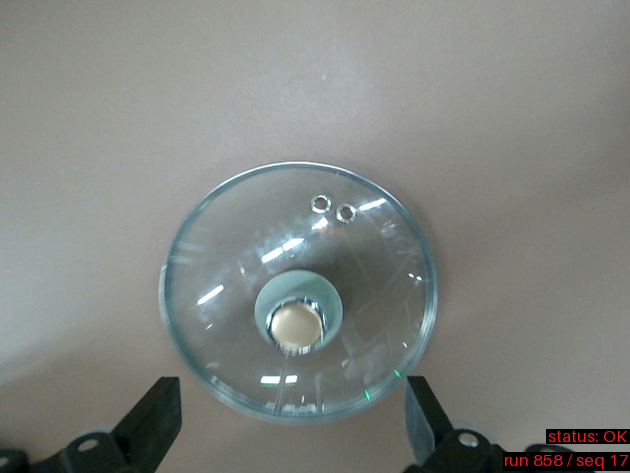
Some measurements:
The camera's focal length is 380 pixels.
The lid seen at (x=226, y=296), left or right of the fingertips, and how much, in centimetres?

6.9cm to the left.

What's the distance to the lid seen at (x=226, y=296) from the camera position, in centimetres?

33.2cm.

